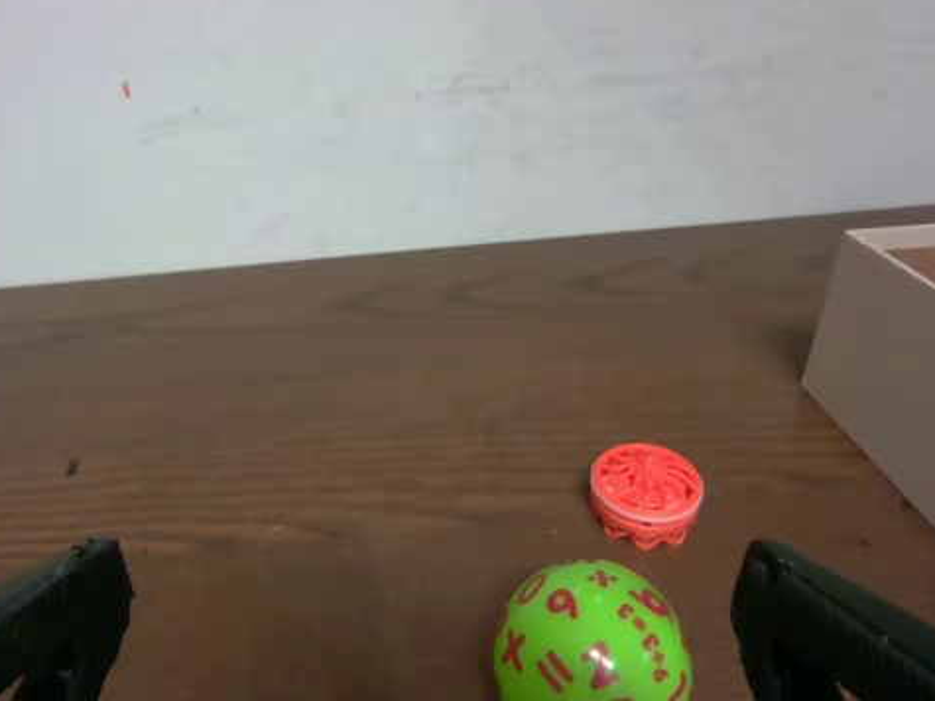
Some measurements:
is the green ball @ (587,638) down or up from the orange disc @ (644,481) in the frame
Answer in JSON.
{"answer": "down"}

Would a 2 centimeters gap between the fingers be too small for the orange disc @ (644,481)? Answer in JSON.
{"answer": true}

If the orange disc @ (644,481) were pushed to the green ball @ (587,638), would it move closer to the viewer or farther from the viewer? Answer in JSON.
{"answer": "closer"}

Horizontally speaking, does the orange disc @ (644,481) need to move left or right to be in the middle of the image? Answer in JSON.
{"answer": "left"}

